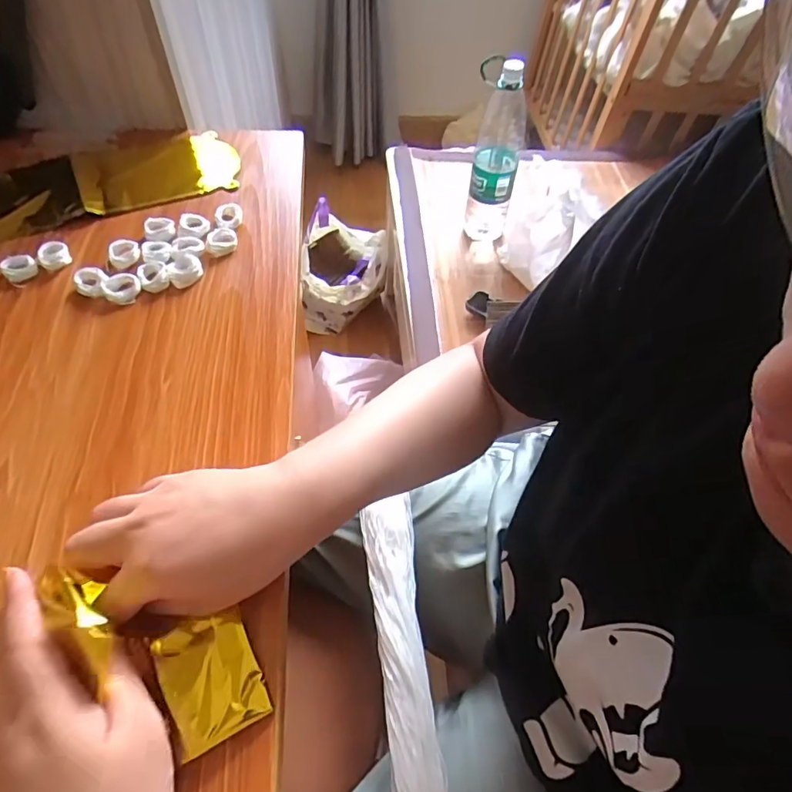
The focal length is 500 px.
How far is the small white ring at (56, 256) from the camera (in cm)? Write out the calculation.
Edges: (36, 258), (72, 258)
Real size: about 3.3 cm
Size in pixels = 72 - 36 = 36 px
Distance from the camera = focal length * real size / size in pixels = 500 * 3.3 / 36 = 45.8 cm
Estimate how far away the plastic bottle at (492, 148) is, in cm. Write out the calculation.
Edges: (508, 56), (487, 242)
Real size: about 35.6 cm
Size in pixels = sqrt((508 - 487)^2 + (242 - 56)^2) = 187 px
Distance from the camera = focal length * real size / size in pixels = 500 * 35.6 / 187 = 95.2 cm
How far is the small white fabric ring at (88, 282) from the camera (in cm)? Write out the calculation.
Edges: (73, 276), (108, 276)
Real size: about 3.2 cm
Size in pixels = 108 - 73 = 35 px
Distance from the camera = focal length * real size / size in pixels = 500 * 3.2 / 35 = 45.7 cm
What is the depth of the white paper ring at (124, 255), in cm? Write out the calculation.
Edges: (107, 255), (140, 255)
Real size: about 3.1 cm
Size in pixels = 140 - 107 = 33 px
Distance from the camera = focal length * real size / size in pixels = 500 * 3.1 / 33 = 47.0 cm
